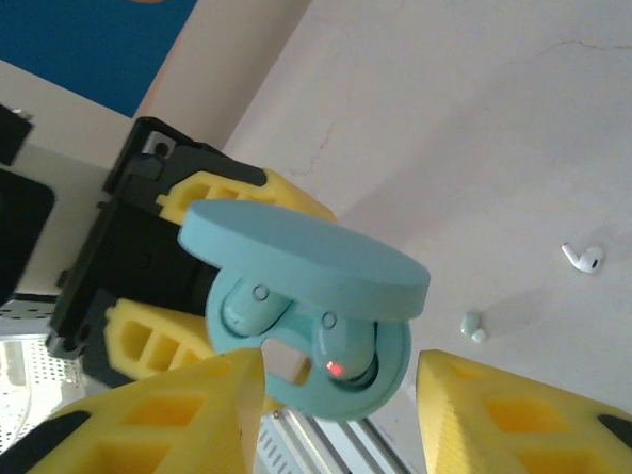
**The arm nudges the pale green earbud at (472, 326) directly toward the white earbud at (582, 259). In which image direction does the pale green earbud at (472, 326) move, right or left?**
right

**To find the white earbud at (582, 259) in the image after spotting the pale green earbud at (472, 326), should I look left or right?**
right

